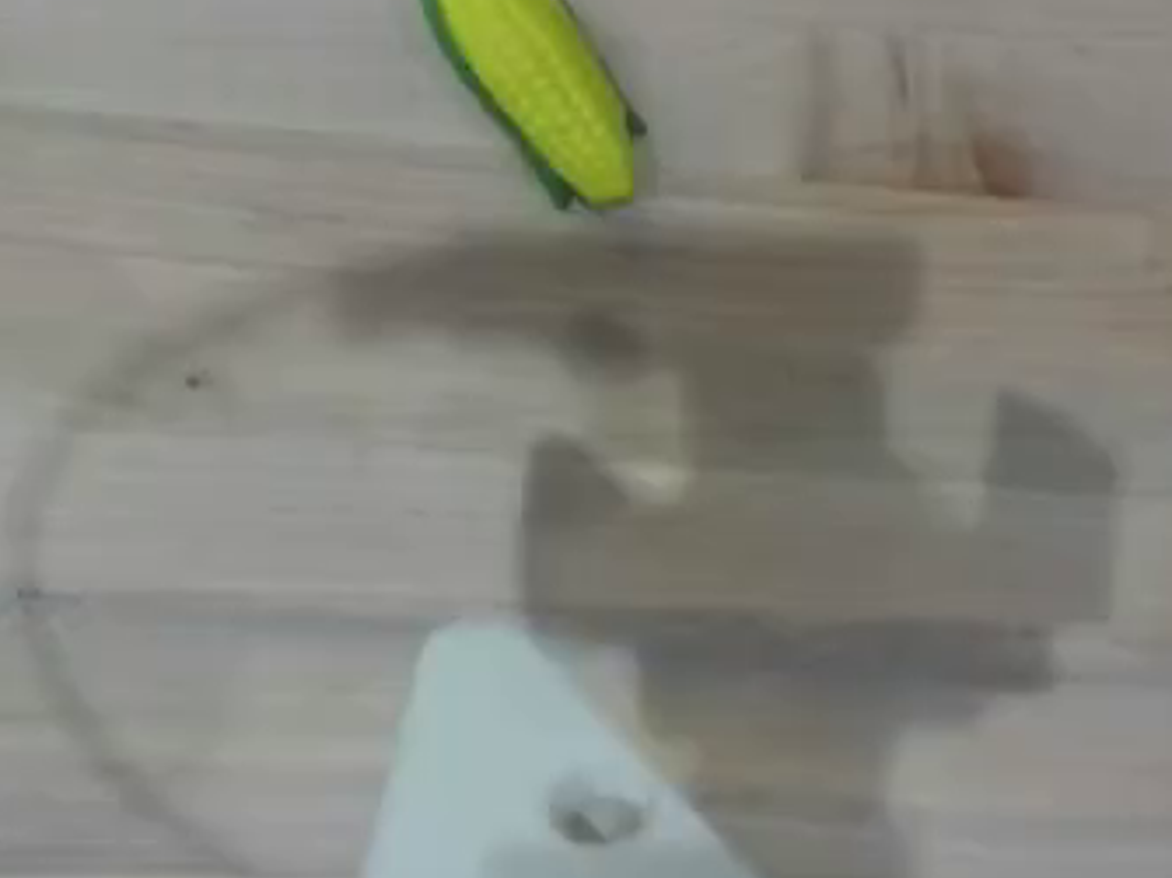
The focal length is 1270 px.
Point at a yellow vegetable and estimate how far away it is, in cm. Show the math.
Pixel: (523, 54)
Edges: (473, 92), (576, 14)
Apparent size = √((576 − 473)² + (92 − 14)²) = 129 px
Actual size ≈ 3.8 cm
Depth = focal length × actual size ÷ apparent size = 1270 × 3.8 ÷ 129 = 37.4 cm
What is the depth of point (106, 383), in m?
0.382
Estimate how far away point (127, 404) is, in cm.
38.3
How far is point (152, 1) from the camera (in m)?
0.385
